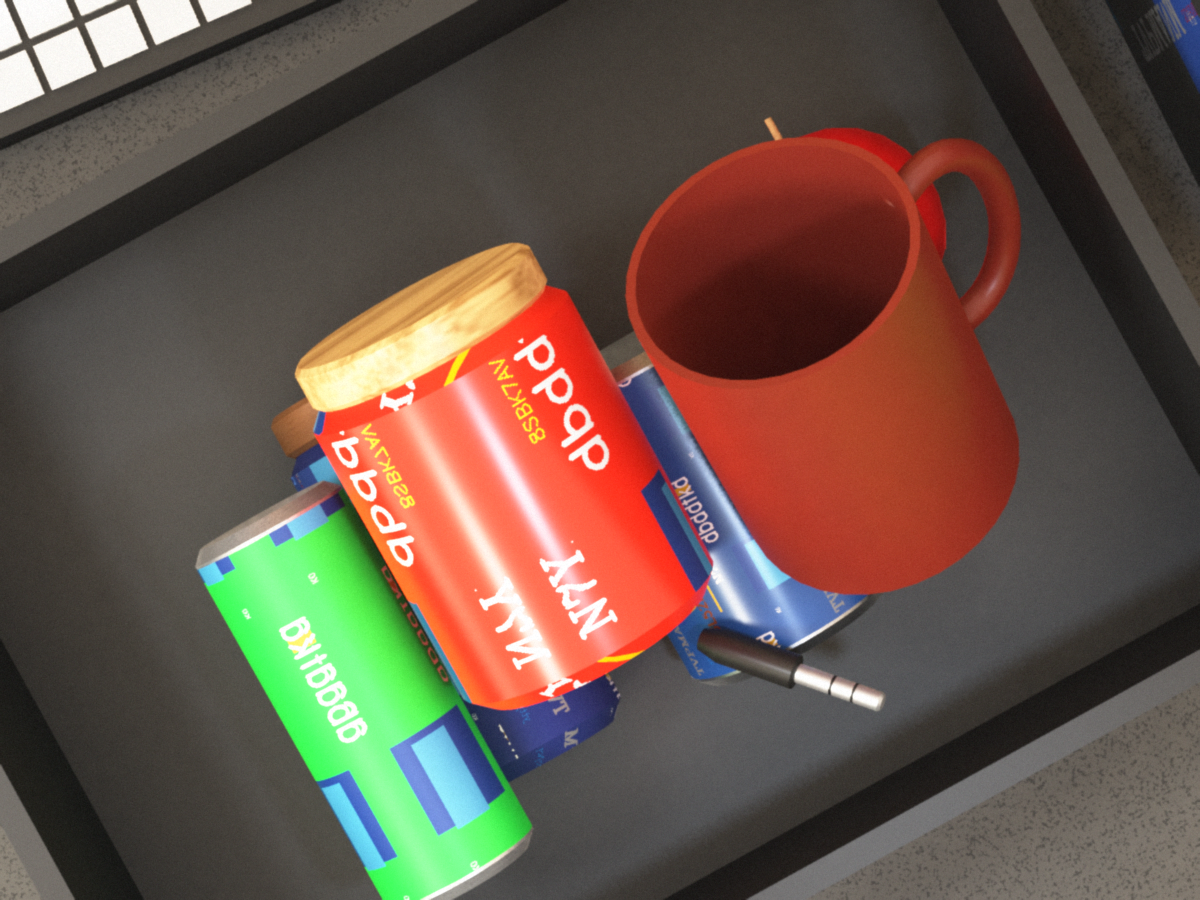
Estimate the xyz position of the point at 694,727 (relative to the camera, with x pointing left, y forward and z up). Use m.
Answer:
(-0.032, 1.277, -0.094)

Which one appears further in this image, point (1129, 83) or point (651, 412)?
point (1129, 83)

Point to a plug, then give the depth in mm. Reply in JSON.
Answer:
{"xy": [781, 666], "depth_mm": 1191}

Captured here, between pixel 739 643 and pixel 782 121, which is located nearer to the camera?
pixel 739 643

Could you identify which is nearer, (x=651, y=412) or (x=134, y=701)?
(x=651, y=412)

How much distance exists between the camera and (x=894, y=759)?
4.190 ft

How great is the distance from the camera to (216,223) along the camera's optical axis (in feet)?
4.20

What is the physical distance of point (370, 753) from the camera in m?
1.18

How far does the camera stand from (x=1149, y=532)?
1278 millimetres

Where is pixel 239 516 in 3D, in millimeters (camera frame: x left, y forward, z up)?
(122, 1278, -23)

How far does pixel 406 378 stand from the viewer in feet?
3.67

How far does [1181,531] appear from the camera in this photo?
1278 millimetres

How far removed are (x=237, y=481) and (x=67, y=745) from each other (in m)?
0.11

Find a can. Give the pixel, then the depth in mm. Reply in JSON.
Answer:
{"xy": [365, 697], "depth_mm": 1177}

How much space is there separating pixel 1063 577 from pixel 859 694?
0.407 feet

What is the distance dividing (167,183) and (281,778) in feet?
0.71

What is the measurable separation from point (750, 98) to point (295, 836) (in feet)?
0.96

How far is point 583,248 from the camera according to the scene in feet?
4.20

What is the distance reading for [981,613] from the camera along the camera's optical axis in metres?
1.28
